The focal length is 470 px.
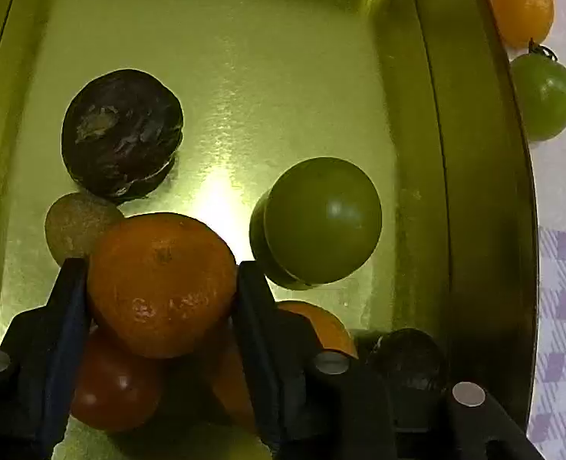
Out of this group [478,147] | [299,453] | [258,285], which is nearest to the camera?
[299,453]

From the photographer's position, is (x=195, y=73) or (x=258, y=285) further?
(x=195, y=73)

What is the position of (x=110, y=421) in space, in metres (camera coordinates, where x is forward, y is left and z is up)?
(0.114, 0.043, -0.053)

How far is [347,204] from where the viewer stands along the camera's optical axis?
0.129 m

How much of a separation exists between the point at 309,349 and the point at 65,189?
96 millimetres

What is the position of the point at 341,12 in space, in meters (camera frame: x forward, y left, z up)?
(0.178, -0.027, 0.086)

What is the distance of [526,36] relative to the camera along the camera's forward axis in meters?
0.186

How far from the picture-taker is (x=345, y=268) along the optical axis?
5.32 inches

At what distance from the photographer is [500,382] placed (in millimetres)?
129

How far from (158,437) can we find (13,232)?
8.1 cm

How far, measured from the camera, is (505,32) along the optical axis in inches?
7.57

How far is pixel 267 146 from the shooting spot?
0.524 ft

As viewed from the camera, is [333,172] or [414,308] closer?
[333,172]

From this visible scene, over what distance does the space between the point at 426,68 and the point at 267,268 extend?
10.5 cm

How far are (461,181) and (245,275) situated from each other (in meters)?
0.094

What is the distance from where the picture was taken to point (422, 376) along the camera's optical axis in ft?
0.430

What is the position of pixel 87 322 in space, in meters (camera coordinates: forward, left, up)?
(0.108, 0.047, -0.024)

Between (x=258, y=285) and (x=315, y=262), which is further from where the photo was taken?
(x=315, y=262)

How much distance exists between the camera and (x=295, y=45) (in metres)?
0.170

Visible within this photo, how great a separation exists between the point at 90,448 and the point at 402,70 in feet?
0.579

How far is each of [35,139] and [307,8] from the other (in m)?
0.116

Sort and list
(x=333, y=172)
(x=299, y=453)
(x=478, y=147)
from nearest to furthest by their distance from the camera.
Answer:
(x=299, y=453)
(x=333, y=172)
(x=478, y=147)

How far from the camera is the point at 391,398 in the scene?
0.273 ft
